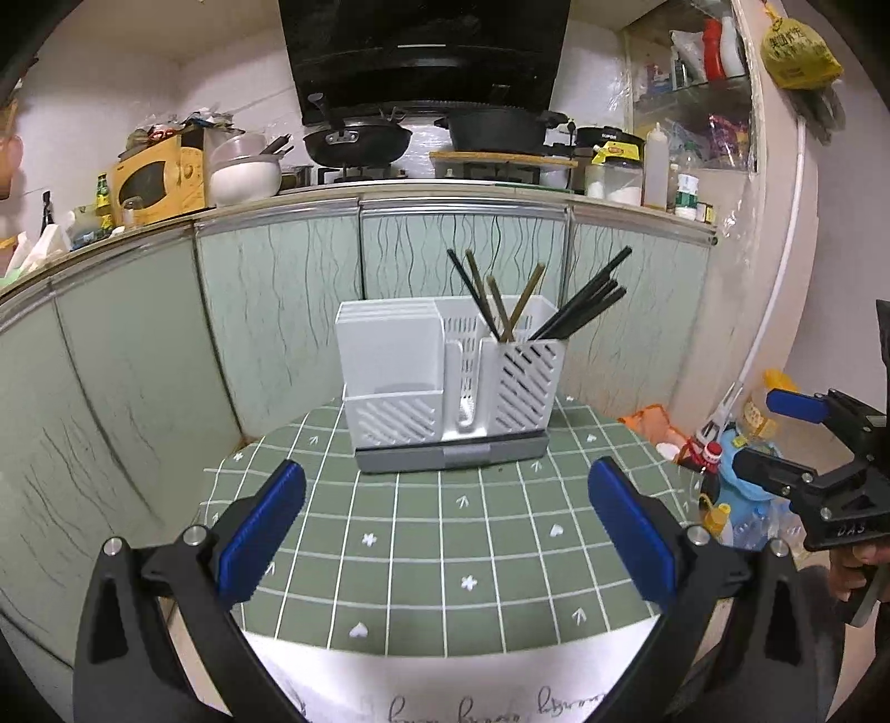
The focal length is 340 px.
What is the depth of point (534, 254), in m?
0.700
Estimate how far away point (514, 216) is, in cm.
66.1
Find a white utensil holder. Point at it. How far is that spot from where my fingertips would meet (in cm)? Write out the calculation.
Where the fingertips would meet: pixel (444, 458), depth ≈ 13.1 cm
White utensil holder: pixel (465, 385), depth ≈ 35.9 cm
Ahead = object depth - fingertip depth = 35.9 - 13.1 = 22.8 cm
Right of the fingertips ≈ 2.2 cm
Down from the fingertips ≈ -1.8 cm
Distance = √(ahead² + right² + down²) = √(22.8² + 2.2² + (-1.8)²) = 23.0 cm
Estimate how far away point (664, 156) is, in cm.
61.5
